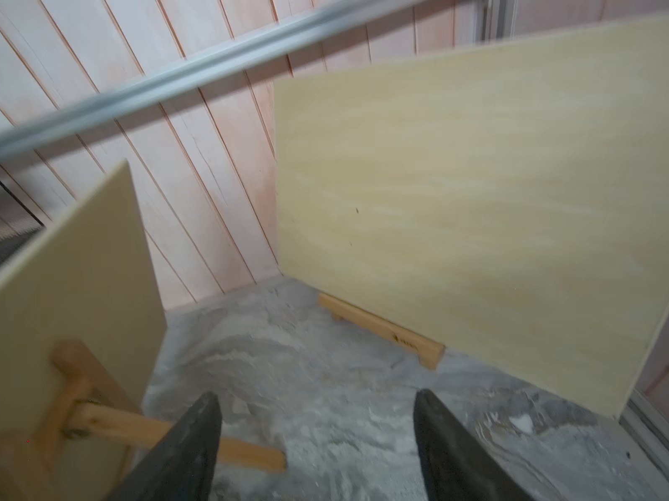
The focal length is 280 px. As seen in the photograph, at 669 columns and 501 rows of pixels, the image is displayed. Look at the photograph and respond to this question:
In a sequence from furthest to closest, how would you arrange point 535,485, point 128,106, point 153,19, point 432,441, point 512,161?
point 128,106
point 153,19
point 535,485
point 512,161
point 432,441

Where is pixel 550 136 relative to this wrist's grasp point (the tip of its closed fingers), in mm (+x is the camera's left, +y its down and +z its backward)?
(-160, -126, -115)

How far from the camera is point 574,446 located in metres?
0.32

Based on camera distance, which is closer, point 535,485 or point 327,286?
point 535,485

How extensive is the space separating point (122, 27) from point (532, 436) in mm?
690

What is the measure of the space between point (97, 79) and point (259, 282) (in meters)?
0.41

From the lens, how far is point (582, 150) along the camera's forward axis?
0.20m

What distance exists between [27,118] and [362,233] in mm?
511

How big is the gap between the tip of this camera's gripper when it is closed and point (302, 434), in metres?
0.34

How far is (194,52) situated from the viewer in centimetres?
37.8

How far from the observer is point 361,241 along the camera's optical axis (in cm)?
38.5

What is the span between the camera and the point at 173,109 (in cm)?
41.4

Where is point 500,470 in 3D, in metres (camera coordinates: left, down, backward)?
(-0.036, 0.045, -0.065)

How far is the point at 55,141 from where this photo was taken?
40.5 cm

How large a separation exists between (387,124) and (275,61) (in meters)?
0.22

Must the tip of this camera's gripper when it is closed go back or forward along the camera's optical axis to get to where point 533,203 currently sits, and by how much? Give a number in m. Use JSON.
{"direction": "forward", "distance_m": 0.142}

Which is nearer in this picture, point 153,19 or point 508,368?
point 508,368

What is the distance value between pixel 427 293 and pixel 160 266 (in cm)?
51.7

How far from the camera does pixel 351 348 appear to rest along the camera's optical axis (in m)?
0.46

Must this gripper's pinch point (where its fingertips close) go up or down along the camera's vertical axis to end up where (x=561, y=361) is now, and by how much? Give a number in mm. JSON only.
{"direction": "down", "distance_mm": 49}

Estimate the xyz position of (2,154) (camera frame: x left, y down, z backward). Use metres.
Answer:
(0.486, -0.131, -0.379)

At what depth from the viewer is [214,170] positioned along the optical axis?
0.47 metres

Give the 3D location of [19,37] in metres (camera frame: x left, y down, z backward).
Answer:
(0.411, -0.260, -0.338)

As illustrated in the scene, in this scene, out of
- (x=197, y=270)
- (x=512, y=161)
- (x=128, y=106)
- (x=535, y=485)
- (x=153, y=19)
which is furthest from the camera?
(x=197, y=270)

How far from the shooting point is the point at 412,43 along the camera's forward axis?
1.338ft

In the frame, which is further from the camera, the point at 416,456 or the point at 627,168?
the point at 416,456

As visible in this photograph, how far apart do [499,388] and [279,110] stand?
17.92 inches
